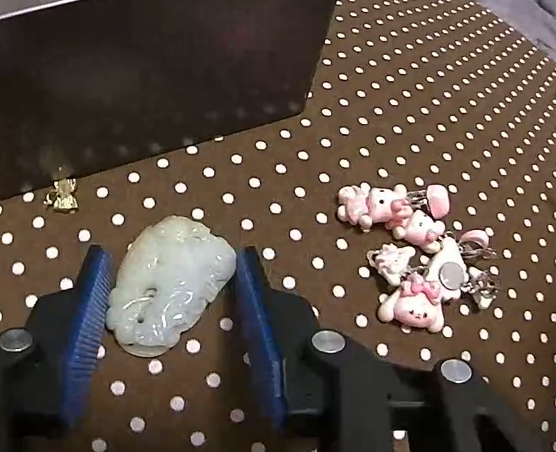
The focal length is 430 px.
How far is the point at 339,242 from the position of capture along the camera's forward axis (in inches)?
5.74

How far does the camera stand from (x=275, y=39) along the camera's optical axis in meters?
0.130

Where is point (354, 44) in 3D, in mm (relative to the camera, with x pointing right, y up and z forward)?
(43, 90, 208)

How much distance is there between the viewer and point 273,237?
0.463ft

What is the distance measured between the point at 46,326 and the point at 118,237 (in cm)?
5.1

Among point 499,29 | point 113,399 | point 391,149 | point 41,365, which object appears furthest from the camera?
point 499,29

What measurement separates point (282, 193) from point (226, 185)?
1.9 centimetres

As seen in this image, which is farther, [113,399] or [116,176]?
[116,176]

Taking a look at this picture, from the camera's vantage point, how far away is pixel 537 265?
16.1 centimetres

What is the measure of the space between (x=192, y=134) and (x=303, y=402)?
104 millimetres

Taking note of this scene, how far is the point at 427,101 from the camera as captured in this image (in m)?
0.196

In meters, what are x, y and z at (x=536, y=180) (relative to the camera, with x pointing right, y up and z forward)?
(0.130, 0.016, 0.187)

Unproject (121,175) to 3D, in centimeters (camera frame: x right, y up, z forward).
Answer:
(-5.3, 1.6, 14.0)

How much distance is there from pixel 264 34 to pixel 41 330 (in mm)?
104

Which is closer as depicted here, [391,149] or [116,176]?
[116,176]

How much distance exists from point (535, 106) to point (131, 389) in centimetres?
25.5

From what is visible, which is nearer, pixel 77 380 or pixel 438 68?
pixel 77 380

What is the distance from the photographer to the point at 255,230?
141mm

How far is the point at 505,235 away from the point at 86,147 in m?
0.164

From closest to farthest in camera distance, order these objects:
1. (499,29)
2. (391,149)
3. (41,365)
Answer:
1. (41,365)
2. (391,149)
3. (499,29)

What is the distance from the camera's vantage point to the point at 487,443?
0.065 meters

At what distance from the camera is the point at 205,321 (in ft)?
0.399

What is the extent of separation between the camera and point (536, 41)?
69.6 cm
